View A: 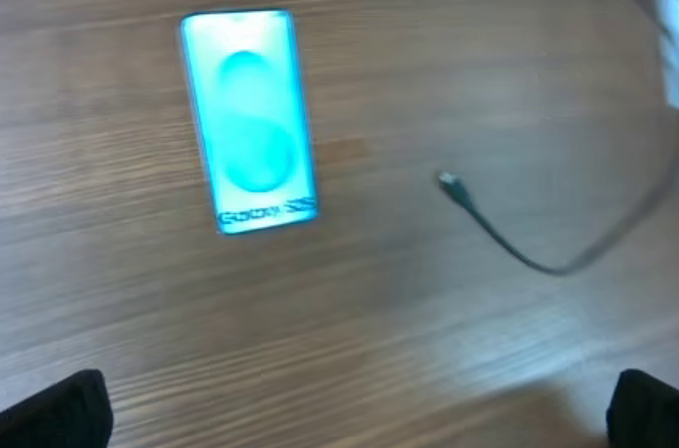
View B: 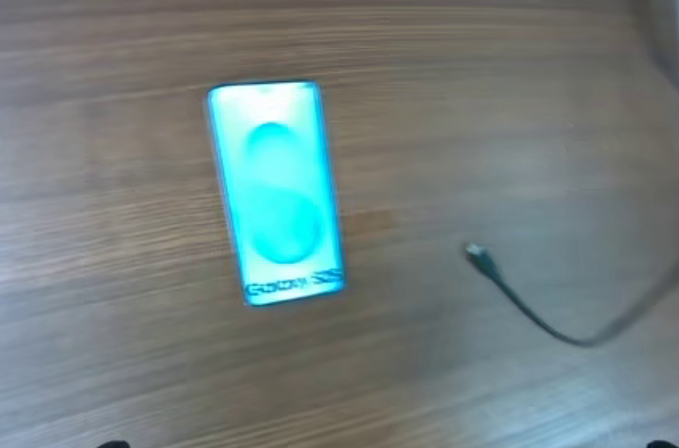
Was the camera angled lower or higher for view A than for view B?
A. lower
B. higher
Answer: A. lower
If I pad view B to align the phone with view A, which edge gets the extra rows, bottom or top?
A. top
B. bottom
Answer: B. bottom
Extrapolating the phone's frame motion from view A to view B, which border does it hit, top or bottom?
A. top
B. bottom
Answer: B. bottom
